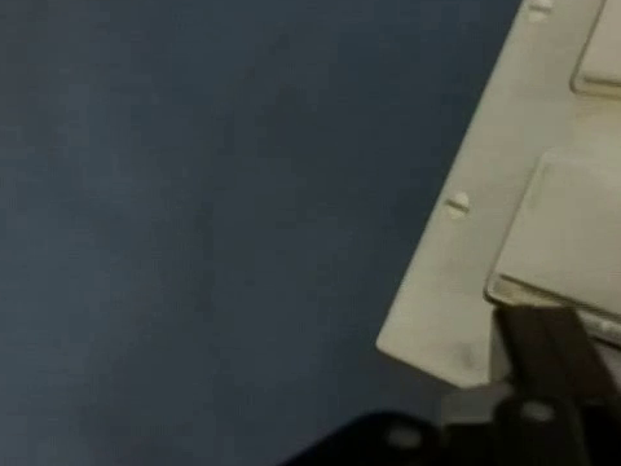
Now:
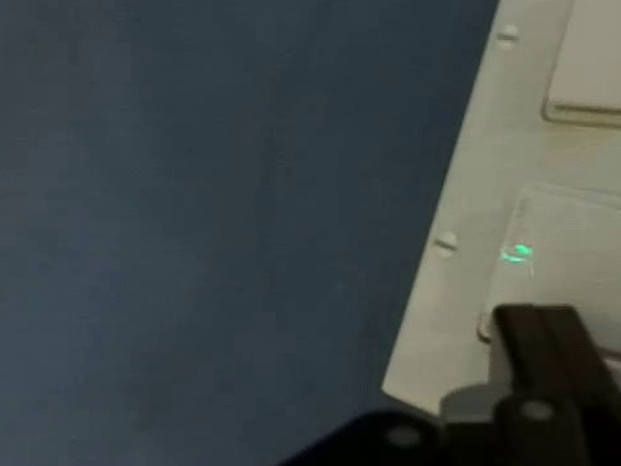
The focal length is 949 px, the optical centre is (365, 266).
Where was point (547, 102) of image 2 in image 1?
[577, 74]
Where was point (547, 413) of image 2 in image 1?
on the gripper
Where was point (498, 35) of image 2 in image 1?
[531, 6]
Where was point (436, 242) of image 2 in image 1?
[447, 202]
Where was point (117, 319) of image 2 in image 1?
[91, 260]
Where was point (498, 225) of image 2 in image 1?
[515, 190]
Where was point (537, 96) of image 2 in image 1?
[567, 67]
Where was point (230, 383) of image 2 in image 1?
[210, 331]
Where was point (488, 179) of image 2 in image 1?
[508, 144]
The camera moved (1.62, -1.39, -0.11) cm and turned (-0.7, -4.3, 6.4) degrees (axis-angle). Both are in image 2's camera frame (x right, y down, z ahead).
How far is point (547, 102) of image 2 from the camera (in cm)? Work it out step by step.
Same point in image 1: (577, 74)
Lens distortion: small
Corrected for the turn = (577, 74) rotated by (0.7, 4.3, -6.4) degrees = (630, 31)
Parallax in x = 630 - 547 = 83 px
Pixels from centre = 630 - 365 = 265 px
Depth = (focal length × move right - pixels from centre × move ahead) / parallax = (949 × 1.62 - 265 × (-0.11)) / 83 = (1537.38 - (-29.15)) / 83 = 1566.53 / 83 = 18.9 cm
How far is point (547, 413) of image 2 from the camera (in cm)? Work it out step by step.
Same point in image 1: it moves with the camera, so can't triangulate
Estimated depth ≈ 12.6 cm
